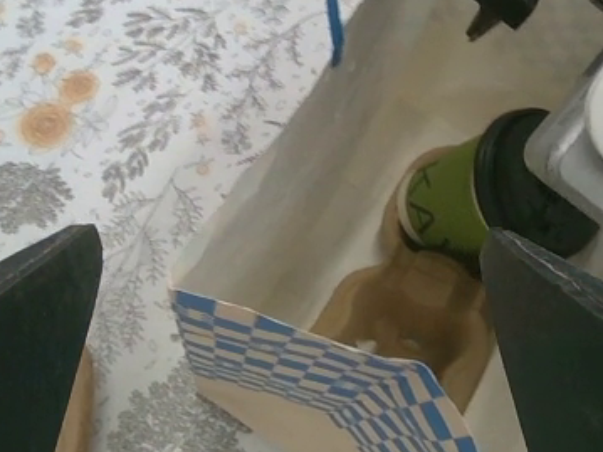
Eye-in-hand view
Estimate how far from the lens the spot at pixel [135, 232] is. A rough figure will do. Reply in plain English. It's 48 centimetres away.
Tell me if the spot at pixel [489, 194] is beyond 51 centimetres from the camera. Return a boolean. False
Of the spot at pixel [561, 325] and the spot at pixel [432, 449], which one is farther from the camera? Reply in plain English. My answer is the spot at pixel [432, 449].
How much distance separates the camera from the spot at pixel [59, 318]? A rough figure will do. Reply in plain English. 13 centimetres.
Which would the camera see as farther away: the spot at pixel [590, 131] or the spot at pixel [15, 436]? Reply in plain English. The spot at pixel [590, 131], by depth.
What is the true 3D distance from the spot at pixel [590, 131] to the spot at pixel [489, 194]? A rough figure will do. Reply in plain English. It's about 23 centimetres.
